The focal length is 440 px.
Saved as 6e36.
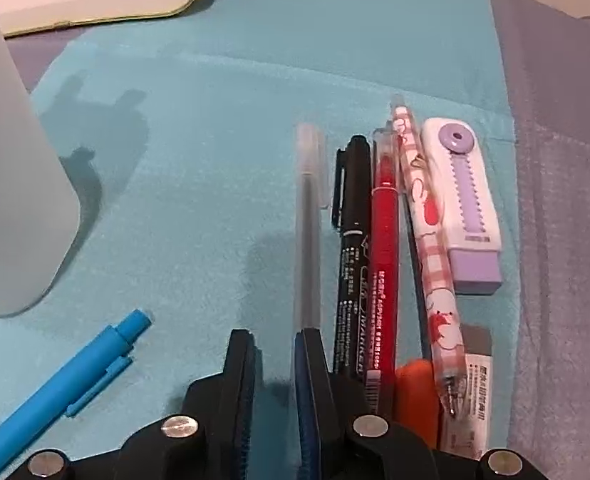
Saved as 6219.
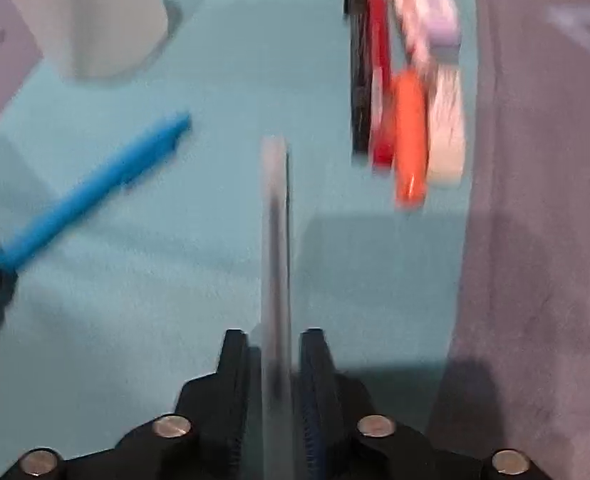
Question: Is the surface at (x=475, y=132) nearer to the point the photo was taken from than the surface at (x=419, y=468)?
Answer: Nope.

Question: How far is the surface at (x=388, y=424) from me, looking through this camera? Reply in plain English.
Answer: The scene depth at the surface at (x=388, y=424) is 7.9cm.

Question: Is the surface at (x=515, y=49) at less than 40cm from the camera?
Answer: Yep.

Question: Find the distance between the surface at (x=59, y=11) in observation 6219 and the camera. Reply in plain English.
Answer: The camera sees the surface at (x=59, y=11) in observation 6219 at a depth of 16.2cm.

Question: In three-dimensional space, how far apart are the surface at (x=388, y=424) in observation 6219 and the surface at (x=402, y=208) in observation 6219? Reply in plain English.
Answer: The real-world distance between the surface at (x=388, y=424) in observation 6219 and the surface at (x=402, y=208) in observation 6219 is approximately 10.3cm.

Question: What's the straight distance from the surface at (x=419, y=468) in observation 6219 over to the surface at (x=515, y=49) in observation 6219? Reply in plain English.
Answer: The distance separating the surface at (x=419, y=468) in observation 6219 and the surface at (x=515, y=49) in observation 6219 is roughly 22.4cm.

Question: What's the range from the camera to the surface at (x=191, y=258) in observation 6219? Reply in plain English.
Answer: The scene depth at the surface at (x=191, y=258) in observation 6219 is 16.2cm.

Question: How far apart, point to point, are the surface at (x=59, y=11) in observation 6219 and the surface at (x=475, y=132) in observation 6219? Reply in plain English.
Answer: The Euclidean distance from the surface at (x=59, y=11) in observation 6219 to the surface at (x=475, y=132) in observation 6219 measures 19.9cm.

